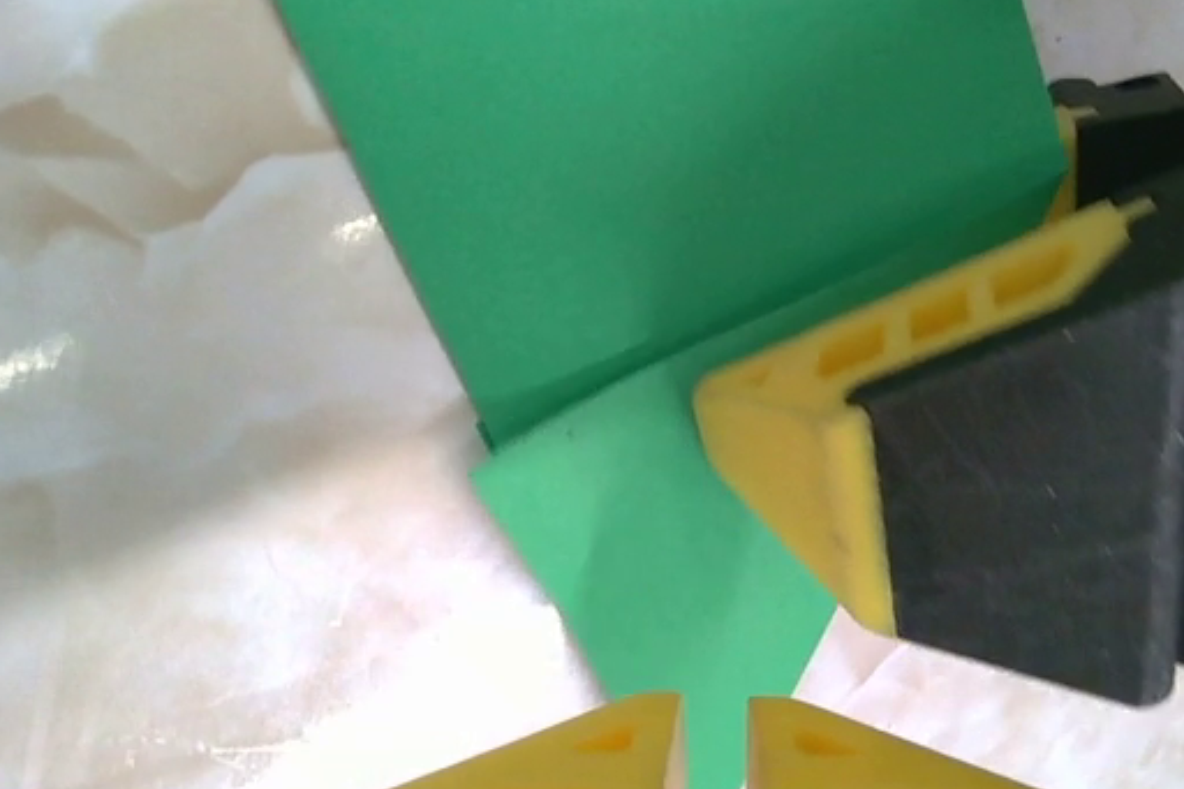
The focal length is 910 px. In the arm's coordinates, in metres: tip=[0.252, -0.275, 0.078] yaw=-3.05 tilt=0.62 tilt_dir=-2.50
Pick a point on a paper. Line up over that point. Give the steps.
Paper: pixel (646, 86)
Where the gripper would land: (517, 568)
Offset right in the image ≈ 0.017 m
Offset up in the image ≈ 0.075 m
Image right, in the arm's axes = (cos(yaw), sin(yaw)) = (cos(-3.05), sin(-3.05)) = (-0.996, -0.091)
Image up, in the arm's axes = (-sin(yaw), cos(yaw)) = (0.091, -0.996)
Move = offset right × image right + offset up × image up = 0.017 × (-0.996, -0.091) + 0.075 × (0.091, -0.996) = (-0.010, -0.076) m
Goal = tip + move = (0.252, -0.275) + (-0.010, -0.076) = (0.242, -0.351) m
Length of the move = √((-0.010)² + (-0.076)²) = 0.077 m
Already lined up (within 0.02 m)? 0.077 ≥ 0.02, so no
